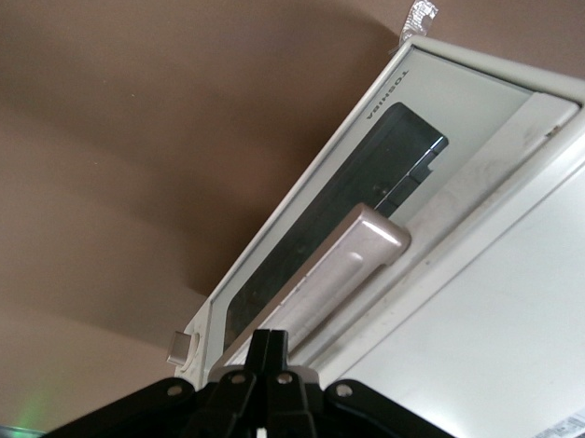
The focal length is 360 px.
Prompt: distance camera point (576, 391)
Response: 0.200m

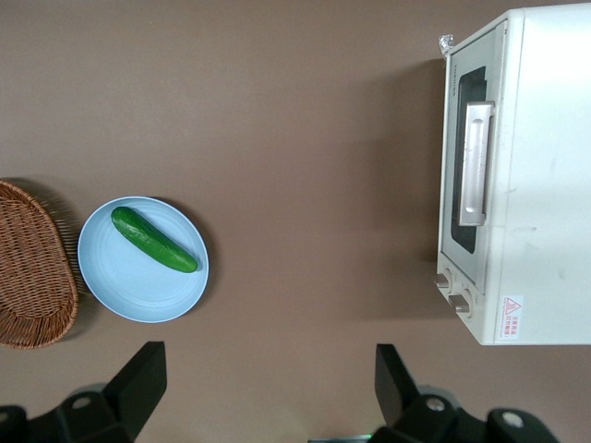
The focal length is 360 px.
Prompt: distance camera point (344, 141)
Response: 0.564m

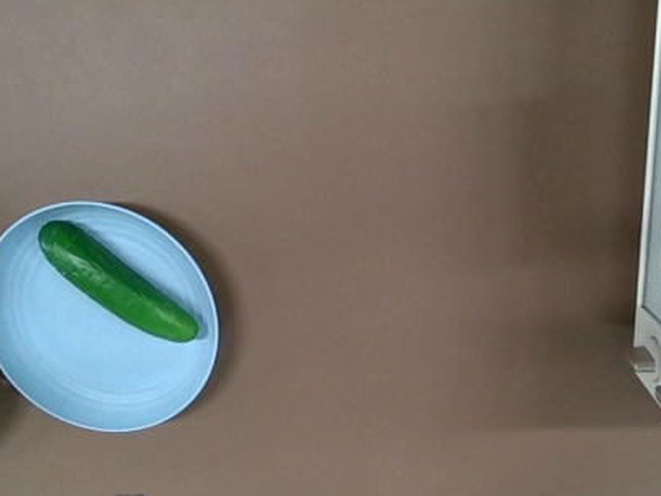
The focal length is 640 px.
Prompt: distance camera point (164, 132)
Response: 0.580m

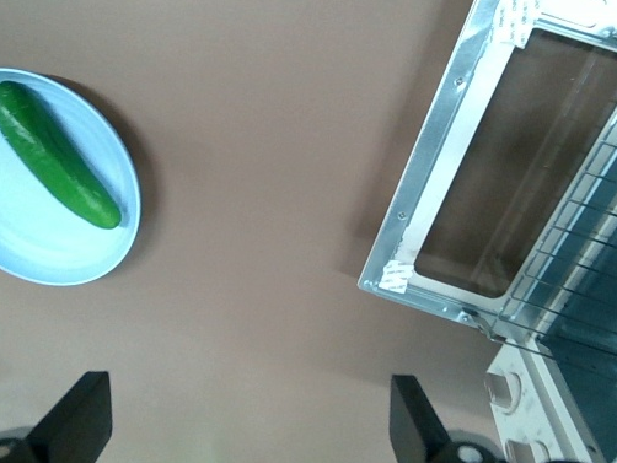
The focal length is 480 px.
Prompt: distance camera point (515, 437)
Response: 0.398m

